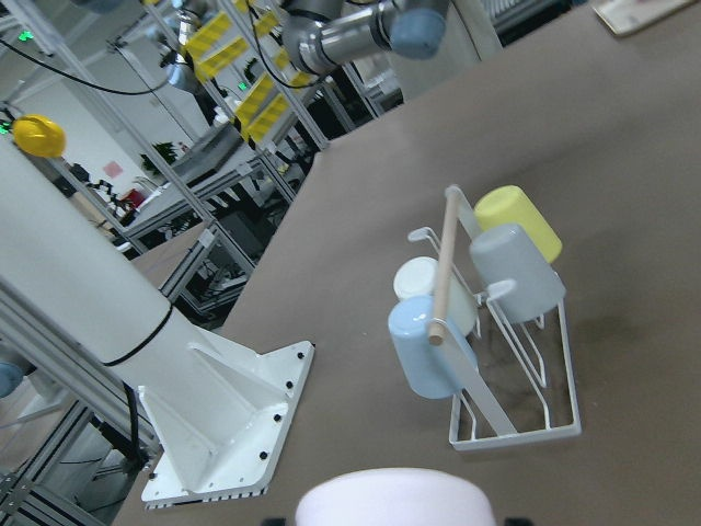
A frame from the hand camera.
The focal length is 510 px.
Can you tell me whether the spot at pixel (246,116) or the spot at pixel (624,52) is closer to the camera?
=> spot at pixel (624,52)
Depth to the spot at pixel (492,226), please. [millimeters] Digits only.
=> 553
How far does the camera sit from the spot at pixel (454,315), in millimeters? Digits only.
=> 540
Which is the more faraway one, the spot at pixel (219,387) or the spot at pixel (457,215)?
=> spot at pixel (219,387)
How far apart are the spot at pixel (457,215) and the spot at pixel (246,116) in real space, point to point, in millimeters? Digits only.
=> 2256
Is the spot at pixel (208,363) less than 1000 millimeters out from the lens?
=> Yes.
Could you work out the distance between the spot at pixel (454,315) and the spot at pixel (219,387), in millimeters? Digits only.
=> 385
